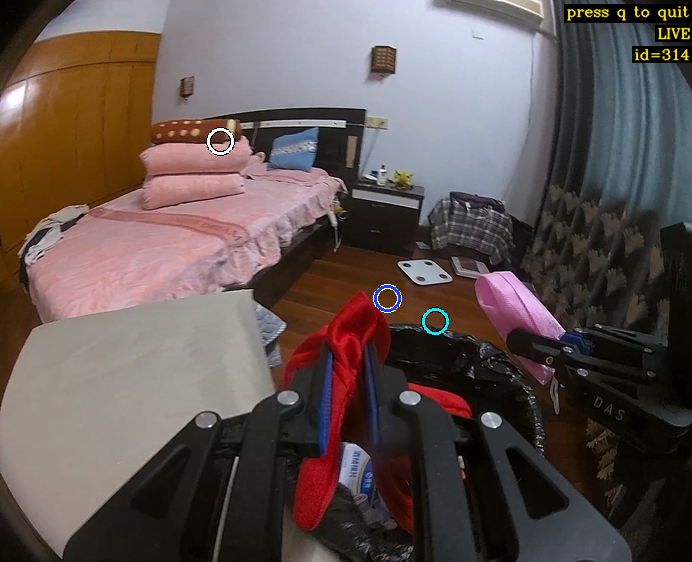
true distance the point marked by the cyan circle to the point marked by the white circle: 1.45 m
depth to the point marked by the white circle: 1.13 m
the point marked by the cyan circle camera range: 1.26 m
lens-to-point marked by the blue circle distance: 1.40 m
